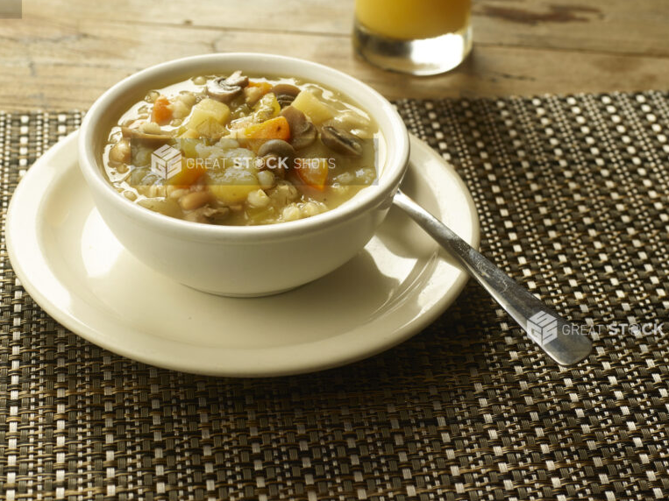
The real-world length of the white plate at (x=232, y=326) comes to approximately 158mm.
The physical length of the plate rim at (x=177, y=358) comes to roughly 152mm.
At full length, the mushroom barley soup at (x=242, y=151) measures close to 98mm.
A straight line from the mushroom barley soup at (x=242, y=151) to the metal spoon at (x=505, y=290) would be 104mm long.
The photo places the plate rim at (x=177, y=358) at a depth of 488mm.
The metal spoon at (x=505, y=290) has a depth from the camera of 511mm.
